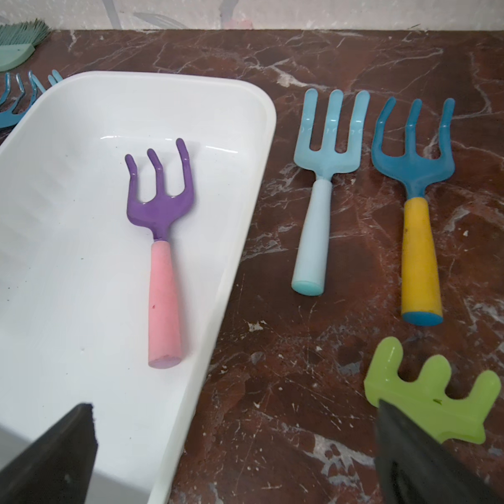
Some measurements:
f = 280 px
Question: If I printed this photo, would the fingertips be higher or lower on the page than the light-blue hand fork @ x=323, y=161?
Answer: lower

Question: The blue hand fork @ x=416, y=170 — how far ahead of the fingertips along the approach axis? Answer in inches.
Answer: 8.3 inches

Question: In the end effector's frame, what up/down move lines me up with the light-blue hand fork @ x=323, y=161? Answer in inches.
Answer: up: 1.5 inches

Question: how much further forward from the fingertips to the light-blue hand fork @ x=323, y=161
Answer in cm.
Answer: 23.2 centimeters

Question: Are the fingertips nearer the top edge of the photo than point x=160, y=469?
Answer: yes

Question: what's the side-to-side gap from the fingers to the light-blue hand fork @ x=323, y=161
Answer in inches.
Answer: right: 3.5 inches

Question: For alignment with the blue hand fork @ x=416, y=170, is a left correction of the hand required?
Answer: no

